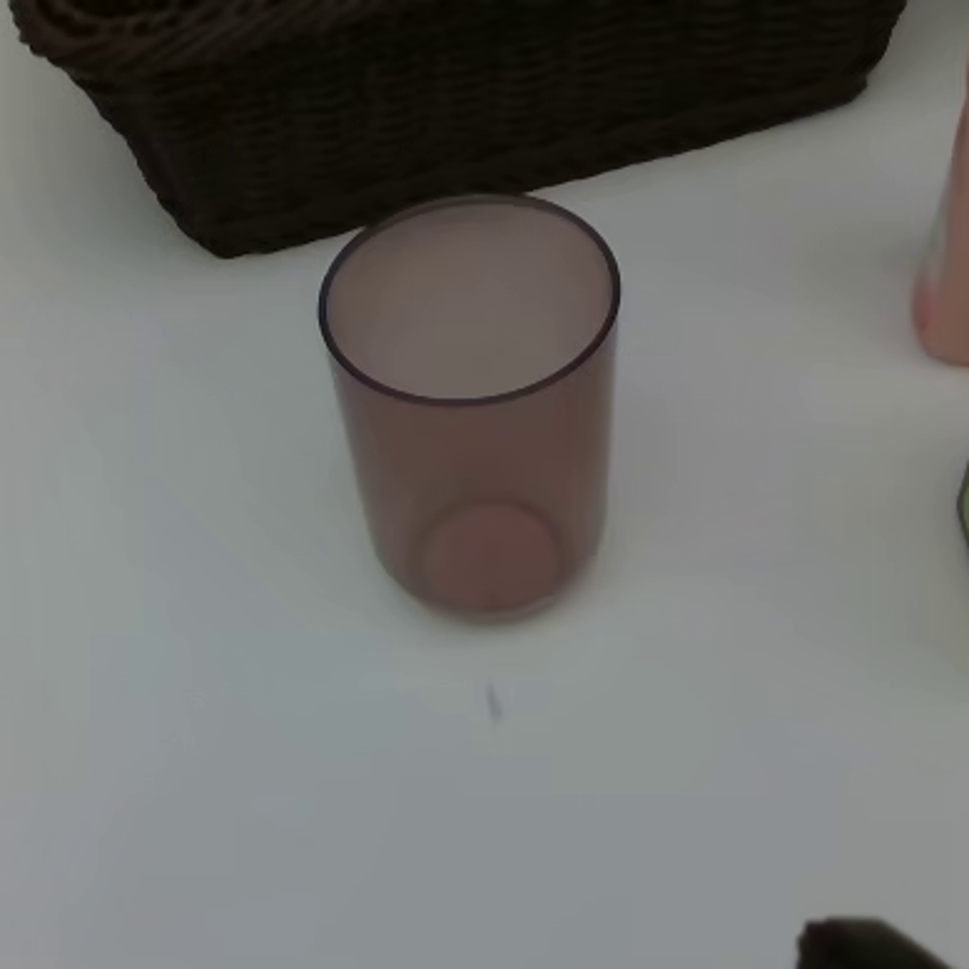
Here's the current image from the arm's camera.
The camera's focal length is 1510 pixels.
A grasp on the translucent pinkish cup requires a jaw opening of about 6.2 centimetres.
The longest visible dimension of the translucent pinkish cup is 10.3 centimetres.
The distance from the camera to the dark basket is 43.7 centimetres.
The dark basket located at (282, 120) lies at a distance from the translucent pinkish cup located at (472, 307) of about 10.4 centimetres.
